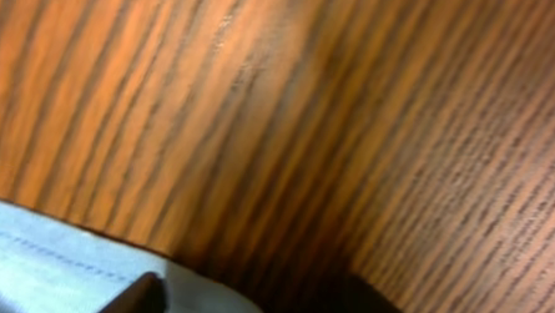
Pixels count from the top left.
The vector from the surface at (282, 127) to the surface at (333, 231) has a length of 2.7 cm.
The camera is separated from the surface at (288, 141) by 9.1 cm.
From the look of it, the surface at (356, 57) is 8.5 cm from the camera.
The estimated depth of the surface at (509, 261) from the camera is 9.2 cm.
The surface at (333, 231) is at a depth of 9.5 cm.
From where the picture was taken, the surface at (46, 76) is about 9.4 cm away.
The actual distance between the surface at (46, 76) and the surface at (288, 141) is close to 6.1 cm.
The z-distance from the camera to the surface at (129, 90) is 9.3 cm.
